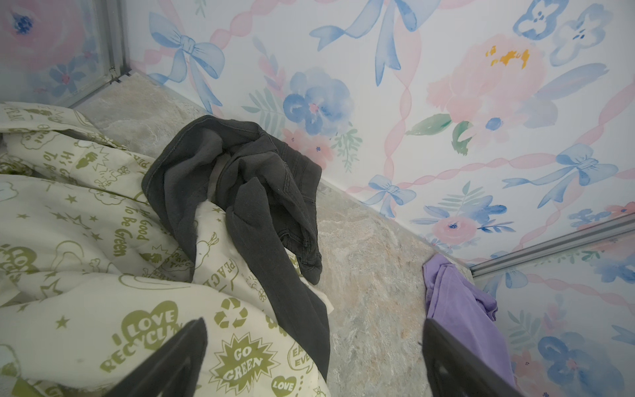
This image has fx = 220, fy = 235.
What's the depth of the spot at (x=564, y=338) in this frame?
58.9 cm
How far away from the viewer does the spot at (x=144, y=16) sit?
41.1 cm
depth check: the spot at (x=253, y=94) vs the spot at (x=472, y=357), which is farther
The spot at (x=253, y=94)
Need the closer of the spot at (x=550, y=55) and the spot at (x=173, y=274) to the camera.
The spot at (x=173, y=274)
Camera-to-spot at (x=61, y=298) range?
15.6 cm
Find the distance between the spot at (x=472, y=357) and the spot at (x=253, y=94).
52.8 cm
